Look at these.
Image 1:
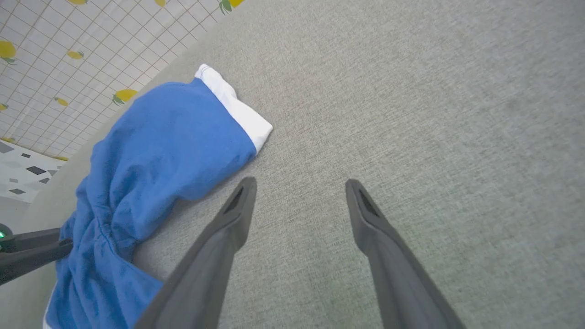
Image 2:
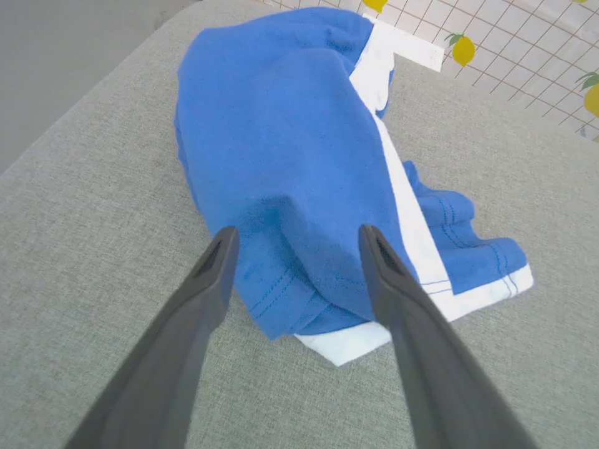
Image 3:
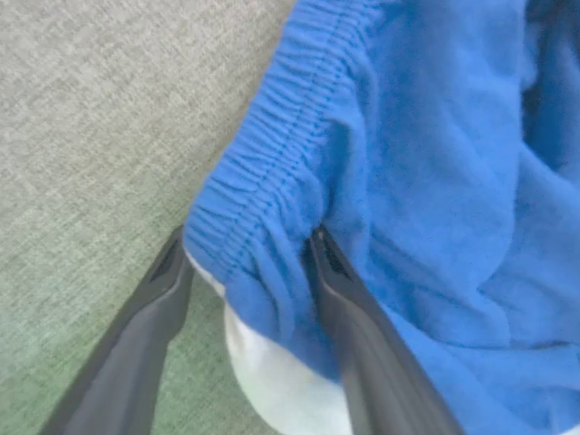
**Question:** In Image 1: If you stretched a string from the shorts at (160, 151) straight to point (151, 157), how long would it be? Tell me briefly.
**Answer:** Straight-line distance, the shorts at (160, 151) to point (151, 157): 0.3 inches.

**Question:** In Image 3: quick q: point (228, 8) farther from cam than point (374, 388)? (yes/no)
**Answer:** yes

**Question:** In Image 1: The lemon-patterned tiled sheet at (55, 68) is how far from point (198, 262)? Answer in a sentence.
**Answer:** The estimated distance from the lemon-patterned tiled sheet at (55, 68) to point (198, 262) is 43.3 inches.

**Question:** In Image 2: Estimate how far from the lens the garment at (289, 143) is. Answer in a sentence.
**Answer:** From where the picture was taken, the garment at (289, 143) is about 6.3 inches away.

